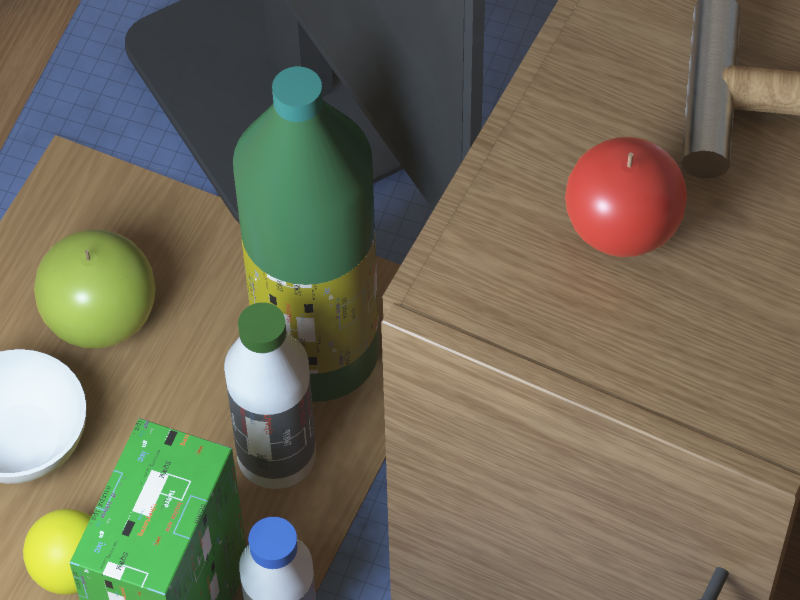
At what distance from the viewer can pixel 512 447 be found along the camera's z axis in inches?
55.80

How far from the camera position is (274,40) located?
1.880 metres

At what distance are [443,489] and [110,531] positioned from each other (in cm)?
20.6

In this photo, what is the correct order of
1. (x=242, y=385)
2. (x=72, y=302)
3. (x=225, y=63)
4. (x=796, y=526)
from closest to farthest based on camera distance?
1. (x=796, y=526)
2. (x=242, y=385)
3. (x=72, y=302)
4. (x=225, y=63)

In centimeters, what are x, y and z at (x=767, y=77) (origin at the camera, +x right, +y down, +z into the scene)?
(20.7, -12.5, 142.2)

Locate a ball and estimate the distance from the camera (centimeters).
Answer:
[54, 549], 165.0 centimeters

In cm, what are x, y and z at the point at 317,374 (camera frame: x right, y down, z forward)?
(-5.7, 5.1, 173.5)

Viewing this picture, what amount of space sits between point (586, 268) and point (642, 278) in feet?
0.102

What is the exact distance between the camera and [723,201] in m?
1.409

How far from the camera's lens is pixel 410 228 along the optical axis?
6.057ft

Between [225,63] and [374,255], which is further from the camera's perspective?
[225,63]

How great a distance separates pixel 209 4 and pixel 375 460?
41.2 cm

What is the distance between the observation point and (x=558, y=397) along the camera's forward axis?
1.346m

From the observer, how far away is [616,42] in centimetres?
146.8

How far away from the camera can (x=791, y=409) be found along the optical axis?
4.395 ft

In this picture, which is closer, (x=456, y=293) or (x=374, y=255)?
(x=456, y=293)

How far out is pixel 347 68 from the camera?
1.708 meters

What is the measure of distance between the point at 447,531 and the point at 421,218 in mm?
364
